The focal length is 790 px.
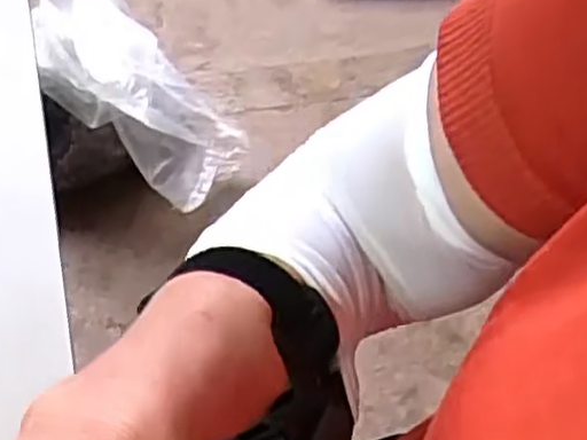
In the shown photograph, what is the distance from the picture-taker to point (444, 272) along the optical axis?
0.33 meters

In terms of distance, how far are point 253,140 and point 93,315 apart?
0.54 metres

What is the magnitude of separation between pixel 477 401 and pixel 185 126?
122.2 centimetres

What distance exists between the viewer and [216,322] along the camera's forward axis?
0.26 metres

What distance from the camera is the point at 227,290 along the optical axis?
27.2cm

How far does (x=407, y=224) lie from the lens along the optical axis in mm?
319

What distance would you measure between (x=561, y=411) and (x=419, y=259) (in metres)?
0.10

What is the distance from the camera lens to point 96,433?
20.4 centimetres

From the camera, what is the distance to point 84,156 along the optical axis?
1344 mm

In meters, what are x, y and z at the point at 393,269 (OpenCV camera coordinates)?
(0.038, 0.021, 0.328)

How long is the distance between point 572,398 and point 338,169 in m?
0.14

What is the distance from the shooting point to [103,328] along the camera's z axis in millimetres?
1247

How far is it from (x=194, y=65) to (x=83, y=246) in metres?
0.65

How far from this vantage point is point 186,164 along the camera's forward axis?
145.4 centimetres

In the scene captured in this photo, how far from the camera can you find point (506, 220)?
28.6 centimetres

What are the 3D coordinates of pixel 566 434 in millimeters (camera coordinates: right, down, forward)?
(71, 58, 223)

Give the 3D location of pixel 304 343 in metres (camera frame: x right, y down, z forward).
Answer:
(0.004, 0.046, 0.294)
